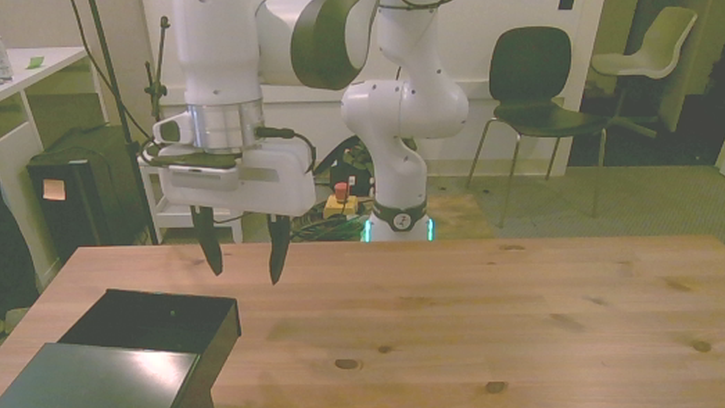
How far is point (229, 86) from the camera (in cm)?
56.3
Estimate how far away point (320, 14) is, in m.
0.554
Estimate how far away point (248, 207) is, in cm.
63.3
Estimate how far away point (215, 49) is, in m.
0.542
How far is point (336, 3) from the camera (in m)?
0.559
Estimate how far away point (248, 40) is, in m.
0.556
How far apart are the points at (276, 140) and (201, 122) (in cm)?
8.1
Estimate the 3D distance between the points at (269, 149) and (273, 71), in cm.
9.5
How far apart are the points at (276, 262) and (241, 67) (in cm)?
22.3
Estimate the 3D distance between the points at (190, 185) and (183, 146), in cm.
4.9
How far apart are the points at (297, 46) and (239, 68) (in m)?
0.067
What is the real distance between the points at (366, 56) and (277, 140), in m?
0.135
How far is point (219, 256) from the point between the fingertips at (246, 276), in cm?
4.6
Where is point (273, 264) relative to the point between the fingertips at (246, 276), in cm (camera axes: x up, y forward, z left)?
1.5, -4.1, -3.9
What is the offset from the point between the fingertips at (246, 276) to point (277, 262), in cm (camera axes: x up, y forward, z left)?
1.6, -3.9, -4.4
